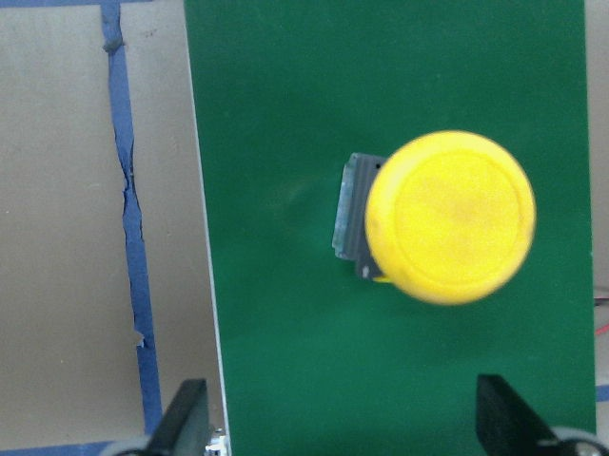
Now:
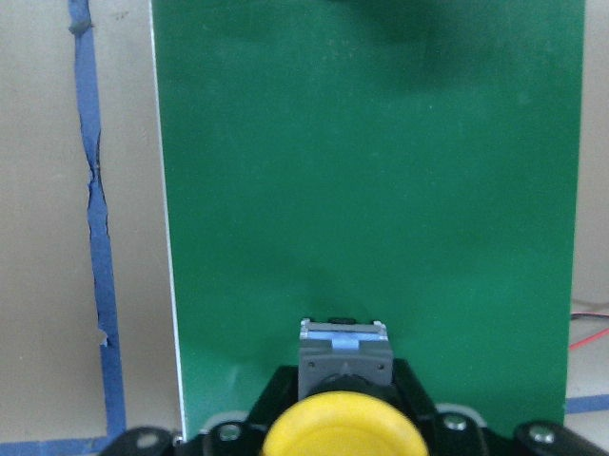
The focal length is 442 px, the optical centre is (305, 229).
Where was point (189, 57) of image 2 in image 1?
[224, 62]
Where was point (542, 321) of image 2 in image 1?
[567, 297]
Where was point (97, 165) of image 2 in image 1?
[131, 173]
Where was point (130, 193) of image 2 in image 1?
[163, 198]
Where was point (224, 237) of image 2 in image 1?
[261, 227]
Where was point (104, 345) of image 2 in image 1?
[140, 346]
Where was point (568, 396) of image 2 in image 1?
[595, 381]
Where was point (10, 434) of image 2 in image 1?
[52, 438]
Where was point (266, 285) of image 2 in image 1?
[302, 271]
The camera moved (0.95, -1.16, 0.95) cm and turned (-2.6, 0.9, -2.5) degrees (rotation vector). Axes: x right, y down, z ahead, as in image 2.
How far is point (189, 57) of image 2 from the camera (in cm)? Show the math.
Match in image 1: (224, 62)
Lens distortion: small
With the camera's turn undone = (224, 62) rotated by (2.6, -0.9, 2.5) degrees = (223, 35)
Parallax in x = 223 - 189 = 34 px
Pixels from centre = 223 - 305 = -82 px
Depth = (focal length · move right - pixels from centre · move ahead) / parallax = (442 · 0.95 - (-82) · 0.95) / 34 = (419.9 - (-77.9)) / 34 = 497.8 / 34 = 14.6 cm
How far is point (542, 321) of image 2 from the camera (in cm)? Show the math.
Match in image 1: (567, 297)
Lens distortion: small
With the camera's turn undone = (567, 297) rotated by (2.6, -0.9, 2.5) degrees = (553, 287)
Parallax in y = 287 - 321 = -34 px
Pixels from centre = 287 - 229 = 58 px
Depth = (focal length · move down - pixels from centre · move ahead) / parallax = (442 · (-1.16) - 58 · 0.95) / (-34) = (-512.72 - 55.1) / (-34) = -567.82 / (-34) = 16.7 cm
